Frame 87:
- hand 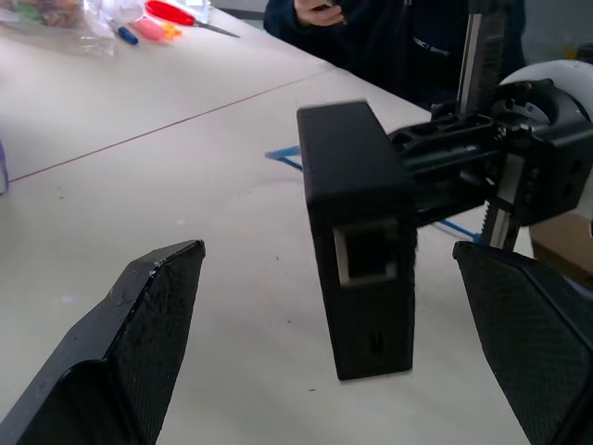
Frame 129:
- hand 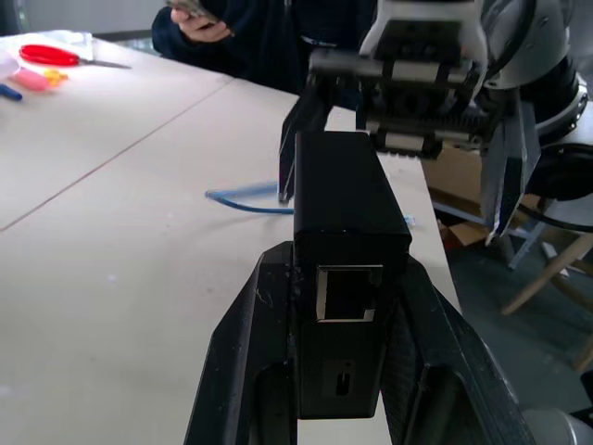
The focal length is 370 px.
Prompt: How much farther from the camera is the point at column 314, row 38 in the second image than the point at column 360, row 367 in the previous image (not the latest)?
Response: 0.719 m

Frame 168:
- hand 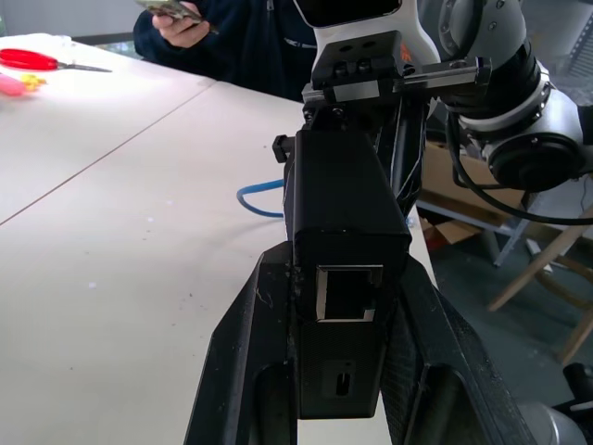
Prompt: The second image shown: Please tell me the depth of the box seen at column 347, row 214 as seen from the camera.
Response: ~0.071 m

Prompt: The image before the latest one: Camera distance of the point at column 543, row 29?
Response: ~0.215 m

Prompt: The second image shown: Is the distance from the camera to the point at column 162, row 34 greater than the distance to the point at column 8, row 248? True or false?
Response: True

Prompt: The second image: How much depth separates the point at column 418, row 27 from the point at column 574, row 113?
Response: ~0.107 m

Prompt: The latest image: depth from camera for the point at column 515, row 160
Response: ~0.262 m

